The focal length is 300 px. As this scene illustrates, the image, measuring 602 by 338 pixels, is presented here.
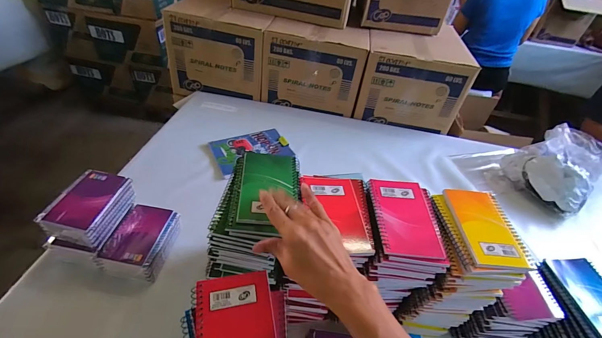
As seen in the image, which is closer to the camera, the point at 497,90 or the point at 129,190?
the point at 129,190

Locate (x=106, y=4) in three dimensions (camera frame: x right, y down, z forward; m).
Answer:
(-1.207, -1.022, 1.848)

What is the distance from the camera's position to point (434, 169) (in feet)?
3.059

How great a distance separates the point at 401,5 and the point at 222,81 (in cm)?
70.7

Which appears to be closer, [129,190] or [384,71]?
[129,190]

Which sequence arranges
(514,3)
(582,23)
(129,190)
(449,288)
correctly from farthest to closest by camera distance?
(582,23) → (514,3) → (129,190) → (449,288)

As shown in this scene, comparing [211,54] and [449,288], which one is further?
[211,54]

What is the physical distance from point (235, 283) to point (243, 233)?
0.201ft

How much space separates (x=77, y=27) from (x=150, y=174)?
1859mm

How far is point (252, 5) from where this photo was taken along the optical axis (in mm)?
1090

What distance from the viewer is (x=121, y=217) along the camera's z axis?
1.976 ft

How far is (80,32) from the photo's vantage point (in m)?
1.981

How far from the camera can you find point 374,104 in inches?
41.89

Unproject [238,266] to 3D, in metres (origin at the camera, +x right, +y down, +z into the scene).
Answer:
(-0.091, 0.142, 0.434)

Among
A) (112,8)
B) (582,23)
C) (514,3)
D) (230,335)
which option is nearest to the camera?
(230,335)

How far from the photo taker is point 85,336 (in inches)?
20.21

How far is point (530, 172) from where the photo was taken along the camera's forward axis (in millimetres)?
875

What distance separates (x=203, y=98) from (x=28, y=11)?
1.969m

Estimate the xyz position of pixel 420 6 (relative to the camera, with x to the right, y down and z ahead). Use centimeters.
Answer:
(41.9, -57.0, 104.6)

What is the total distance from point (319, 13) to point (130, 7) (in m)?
1.428

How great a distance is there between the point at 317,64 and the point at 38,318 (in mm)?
931

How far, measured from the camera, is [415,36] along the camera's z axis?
1105 mm

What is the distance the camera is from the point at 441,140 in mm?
1064
